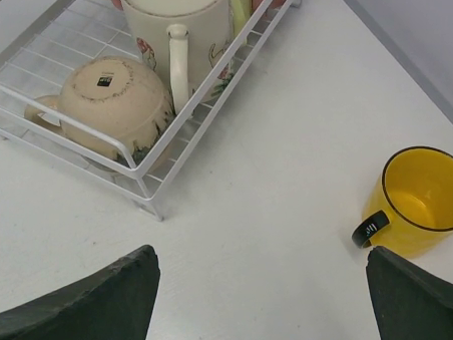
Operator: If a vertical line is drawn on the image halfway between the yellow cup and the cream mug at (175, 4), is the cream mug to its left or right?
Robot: left
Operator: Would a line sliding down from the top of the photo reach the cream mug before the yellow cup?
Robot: yes
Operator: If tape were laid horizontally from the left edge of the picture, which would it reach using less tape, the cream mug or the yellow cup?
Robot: the cream mug
